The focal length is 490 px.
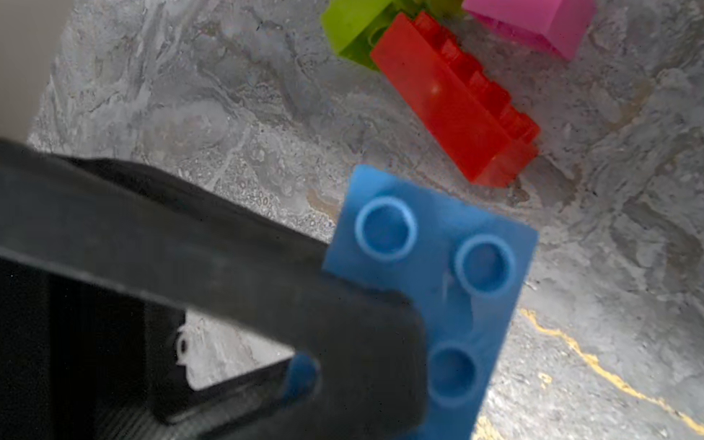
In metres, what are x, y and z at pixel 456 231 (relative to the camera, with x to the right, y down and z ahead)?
(0.016, 0.001, 0.071)

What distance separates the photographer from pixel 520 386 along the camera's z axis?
0.582ft

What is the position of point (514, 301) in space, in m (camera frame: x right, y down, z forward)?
(0.024, 0.011, 0.071)

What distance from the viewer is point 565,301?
0.548 feet

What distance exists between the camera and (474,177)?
0.155m

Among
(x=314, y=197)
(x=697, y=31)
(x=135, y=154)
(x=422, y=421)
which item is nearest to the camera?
(x=422, y=421)

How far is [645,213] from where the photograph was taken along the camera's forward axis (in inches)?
5.96

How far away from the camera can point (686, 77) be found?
0.144 metres

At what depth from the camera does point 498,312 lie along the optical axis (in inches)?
2.82

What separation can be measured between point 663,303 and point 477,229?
11.3 cm

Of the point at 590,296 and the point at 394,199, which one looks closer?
the point at 394,199

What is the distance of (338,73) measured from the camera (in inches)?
9.06

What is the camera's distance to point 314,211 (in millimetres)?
240

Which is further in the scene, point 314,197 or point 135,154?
point 135,154

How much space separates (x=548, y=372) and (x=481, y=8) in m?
0.119

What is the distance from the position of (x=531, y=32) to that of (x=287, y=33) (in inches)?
5.60

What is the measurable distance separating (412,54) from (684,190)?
97mm

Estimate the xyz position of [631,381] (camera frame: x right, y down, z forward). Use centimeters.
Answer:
(9.1, 4.9, 15.5)

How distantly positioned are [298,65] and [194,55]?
0.090 m

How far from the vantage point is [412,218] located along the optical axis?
7.0cm

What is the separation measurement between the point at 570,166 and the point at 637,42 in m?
0.043

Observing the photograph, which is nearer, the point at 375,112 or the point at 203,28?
the point at 375,112

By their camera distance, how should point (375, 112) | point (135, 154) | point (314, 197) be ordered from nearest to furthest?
point (375, 112) < point (314, 197) < point (135, 154)
